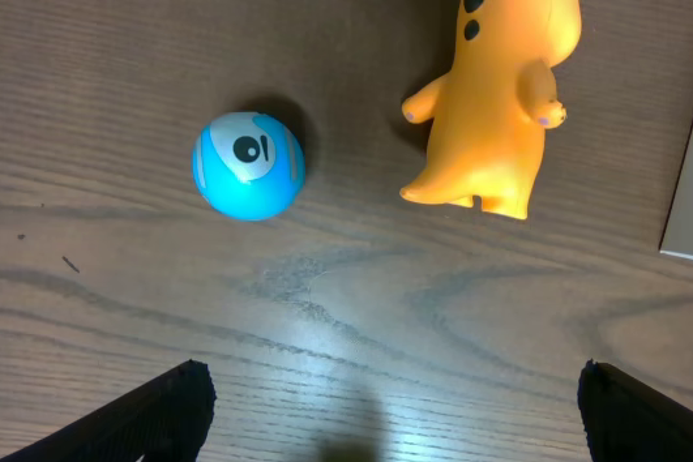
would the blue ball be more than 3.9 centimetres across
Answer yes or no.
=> yes
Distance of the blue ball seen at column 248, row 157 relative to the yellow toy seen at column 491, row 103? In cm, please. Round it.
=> 12
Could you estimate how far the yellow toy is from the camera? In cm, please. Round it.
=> 21
